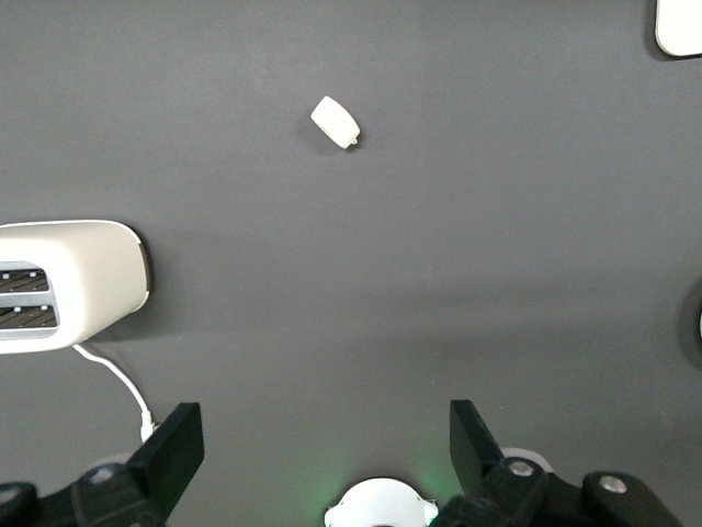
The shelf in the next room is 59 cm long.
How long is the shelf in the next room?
The shelf in the next room is 59 cm long.

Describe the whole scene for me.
A black two-fingered gripper reaches in from the bottom of the view over a plain surface. A toaster with two slots is partly in view at the left, with a cord near it, and a small pale object lies by itself towards the top. Other white objects are cut off at the edges or partly hidden by the gripper.

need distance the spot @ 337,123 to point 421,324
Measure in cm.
30.9 centimeters

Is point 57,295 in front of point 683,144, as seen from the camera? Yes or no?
yes

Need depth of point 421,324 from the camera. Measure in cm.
63.5 centimeters

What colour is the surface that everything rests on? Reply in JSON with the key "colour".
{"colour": "grey"}

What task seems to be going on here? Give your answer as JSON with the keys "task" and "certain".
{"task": "unclear; the gripper is over the surface with nothing visibly held", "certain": false}

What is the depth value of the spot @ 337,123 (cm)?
53.5 centimeters

